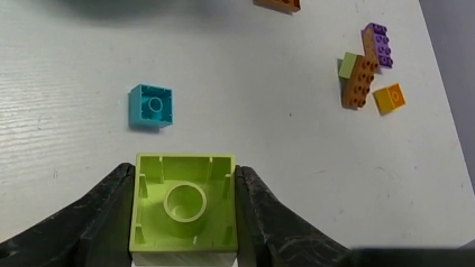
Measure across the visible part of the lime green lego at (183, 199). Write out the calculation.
Physical span ≈ 3.5 cm
Endpoints: (183, 155), (183, 265)
Span in the image = 265 - 155 = 110 px
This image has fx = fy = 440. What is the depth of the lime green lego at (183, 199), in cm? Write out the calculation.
Distance from the camera = focal length · physical span / span in the image = 440 · 3.5 / 110 = 14.0 cm
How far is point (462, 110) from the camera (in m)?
0.75
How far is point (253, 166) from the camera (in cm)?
45.2
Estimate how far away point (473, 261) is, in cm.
3.3
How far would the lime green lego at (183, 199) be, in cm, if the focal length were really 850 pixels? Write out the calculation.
Distance from the camera = focal length · physical span / span in the image = 850 · 3.5 / 110 = 27.0 cm
